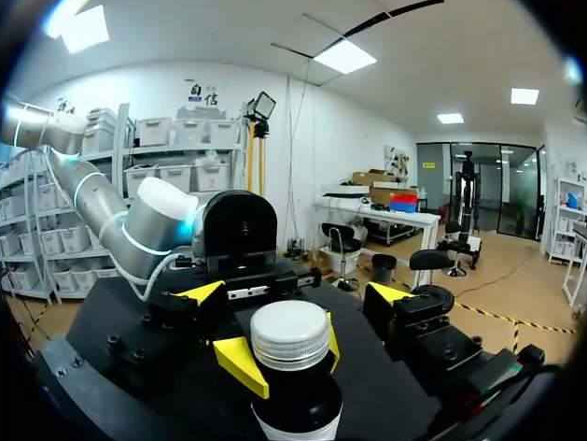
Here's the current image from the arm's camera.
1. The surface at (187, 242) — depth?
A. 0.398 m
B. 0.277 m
B.
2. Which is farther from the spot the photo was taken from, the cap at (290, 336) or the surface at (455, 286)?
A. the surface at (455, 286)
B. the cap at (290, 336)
A.
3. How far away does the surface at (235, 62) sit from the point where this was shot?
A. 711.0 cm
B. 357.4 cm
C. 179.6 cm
C.
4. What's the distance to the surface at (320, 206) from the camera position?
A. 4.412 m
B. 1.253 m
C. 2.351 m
C.
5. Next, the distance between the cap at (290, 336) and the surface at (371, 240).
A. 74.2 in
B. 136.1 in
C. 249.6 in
B.
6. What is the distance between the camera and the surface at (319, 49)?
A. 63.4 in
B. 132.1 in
A.
